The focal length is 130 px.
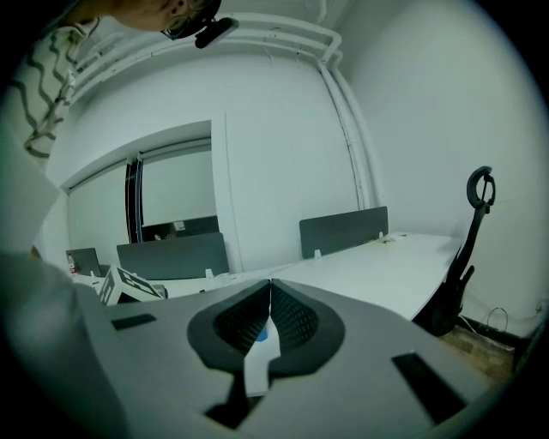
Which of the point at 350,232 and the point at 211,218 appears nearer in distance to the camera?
the point at 350,232

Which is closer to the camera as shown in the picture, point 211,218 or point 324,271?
point 324,271

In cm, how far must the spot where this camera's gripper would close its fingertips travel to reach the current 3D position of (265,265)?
74.1

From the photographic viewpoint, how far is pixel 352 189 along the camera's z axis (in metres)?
0.939

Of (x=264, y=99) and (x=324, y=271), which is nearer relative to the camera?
(x=324, y=271)

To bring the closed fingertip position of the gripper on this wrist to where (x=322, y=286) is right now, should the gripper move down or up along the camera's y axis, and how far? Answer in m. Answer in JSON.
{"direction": "down", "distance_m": 0.217}

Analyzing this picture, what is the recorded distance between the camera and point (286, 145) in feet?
2.755

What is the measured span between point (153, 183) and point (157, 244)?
587 millimetres

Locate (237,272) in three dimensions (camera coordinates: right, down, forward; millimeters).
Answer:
(-210, 336, 763)

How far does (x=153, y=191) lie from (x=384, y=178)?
6.311ft

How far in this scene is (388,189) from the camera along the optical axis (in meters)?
0.858

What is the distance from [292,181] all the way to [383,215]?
2.514 feet

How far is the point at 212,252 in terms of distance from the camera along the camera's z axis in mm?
657

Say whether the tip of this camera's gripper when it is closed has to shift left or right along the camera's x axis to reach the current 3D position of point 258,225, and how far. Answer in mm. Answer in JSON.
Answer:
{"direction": "left", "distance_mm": 70}

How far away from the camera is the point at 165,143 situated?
803 mm

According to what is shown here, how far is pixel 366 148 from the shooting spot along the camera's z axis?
0.923m

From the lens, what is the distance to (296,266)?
69.9 cm

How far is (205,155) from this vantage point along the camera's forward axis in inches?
36.01

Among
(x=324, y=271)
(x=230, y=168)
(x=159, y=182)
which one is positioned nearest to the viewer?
(x=324, y=271)

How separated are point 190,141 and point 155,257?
90.4cm

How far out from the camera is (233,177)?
0.773 m

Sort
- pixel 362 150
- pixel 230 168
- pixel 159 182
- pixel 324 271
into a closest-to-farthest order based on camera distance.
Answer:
pixel 324 271 < pixel 230 168 < pixel 159 182 < pixel 362 150

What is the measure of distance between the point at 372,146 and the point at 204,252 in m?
1.525

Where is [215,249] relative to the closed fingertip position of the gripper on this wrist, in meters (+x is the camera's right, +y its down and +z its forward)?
(-0.290, 0.117, 0.553)

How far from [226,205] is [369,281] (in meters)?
0.812

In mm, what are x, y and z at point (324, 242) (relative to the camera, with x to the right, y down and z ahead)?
(327, 146, 751)

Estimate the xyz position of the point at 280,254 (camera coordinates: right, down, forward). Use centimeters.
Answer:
(5.9, 23.3, 82.4)
